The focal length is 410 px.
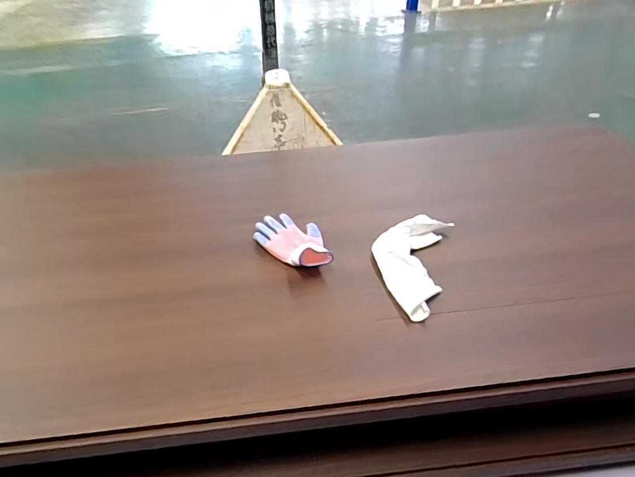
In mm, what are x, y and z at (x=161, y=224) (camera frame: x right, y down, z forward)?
(-458, -41, 1183)

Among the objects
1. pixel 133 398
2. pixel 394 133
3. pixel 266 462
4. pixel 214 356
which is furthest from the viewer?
pixel 394 133

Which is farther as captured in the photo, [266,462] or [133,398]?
[133,398]

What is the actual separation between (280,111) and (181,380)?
91.7 centimetres

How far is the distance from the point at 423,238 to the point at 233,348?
25.78 inches

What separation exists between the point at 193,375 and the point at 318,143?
34.14 inches

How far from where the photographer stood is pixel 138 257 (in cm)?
114.1

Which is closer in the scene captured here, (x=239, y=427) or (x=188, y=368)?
(x=239, y=427)

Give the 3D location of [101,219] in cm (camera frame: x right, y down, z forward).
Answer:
(-61.3, -5.5, 113.9)

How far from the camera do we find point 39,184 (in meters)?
1.140

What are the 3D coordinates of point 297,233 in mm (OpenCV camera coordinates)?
(-39, -10, 797)

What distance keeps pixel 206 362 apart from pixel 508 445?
2.452 ft

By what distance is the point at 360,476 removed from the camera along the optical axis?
2.319 feet

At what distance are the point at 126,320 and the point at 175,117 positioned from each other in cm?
170.4

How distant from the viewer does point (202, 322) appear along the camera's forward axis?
1172 millimetres

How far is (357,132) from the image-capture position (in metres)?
2.195

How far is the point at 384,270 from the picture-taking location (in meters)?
0.734

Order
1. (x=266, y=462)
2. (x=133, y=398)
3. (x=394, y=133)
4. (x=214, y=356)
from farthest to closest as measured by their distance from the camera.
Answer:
(x=394, y=133) → (x=214, y=356) → (x=133, y=398) → (x=266, y=462)

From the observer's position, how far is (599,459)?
74.1 cm

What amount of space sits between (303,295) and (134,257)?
0.622 meters

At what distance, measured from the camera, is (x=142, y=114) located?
247.0cm

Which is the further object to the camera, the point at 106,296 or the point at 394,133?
the point at 394,133

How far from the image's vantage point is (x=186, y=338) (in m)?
1.131
